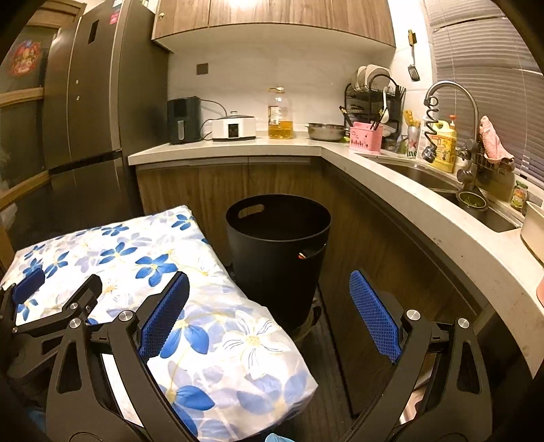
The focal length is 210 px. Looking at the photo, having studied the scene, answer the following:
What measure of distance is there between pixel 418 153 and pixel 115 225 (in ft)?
4.215

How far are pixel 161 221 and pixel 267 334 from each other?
476mm

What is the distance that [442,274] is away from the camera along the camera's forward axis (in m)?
0.243

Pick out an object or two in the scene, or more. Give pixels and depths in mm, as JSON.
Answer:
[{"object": "black round trash bin", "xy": [277, 248], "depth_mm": 338}, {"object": "air fryer", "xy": [184, 119], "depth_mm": 1096}, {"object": "L-shaped counter", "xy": [306, 145], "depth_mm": 931}, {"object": "oil bottle", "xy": [279, 114], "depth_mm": 1140}]

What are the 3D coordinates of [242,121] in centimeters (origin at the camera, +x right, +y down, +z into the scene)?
(-15.0, -52.8, 106.8)

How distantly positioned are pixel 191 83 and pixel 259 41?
1.863ft

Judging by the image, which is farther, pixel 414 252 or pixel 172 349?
pixel 414 252

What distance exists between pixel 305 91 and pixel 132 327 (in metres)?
1.558

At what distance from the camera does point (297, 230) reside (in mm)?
548

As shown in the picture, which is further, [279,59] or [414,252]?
[279,59]

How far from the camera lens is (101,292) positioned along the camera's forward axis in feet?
0.395

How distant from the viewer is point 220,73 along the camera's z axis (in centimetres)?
118.1

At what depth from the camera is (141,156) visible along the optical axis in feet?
2.839

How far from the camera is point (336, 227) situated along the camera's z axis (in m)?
0.795

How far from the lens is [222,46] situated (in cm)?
108.3

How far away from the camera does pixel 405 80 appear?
0.829m

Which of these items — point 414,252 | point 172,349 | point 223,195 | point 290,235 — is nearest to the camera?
point 172,349

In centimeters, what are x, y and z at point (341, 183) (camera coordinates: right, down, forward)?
(26.8, -12.3, 72.9)
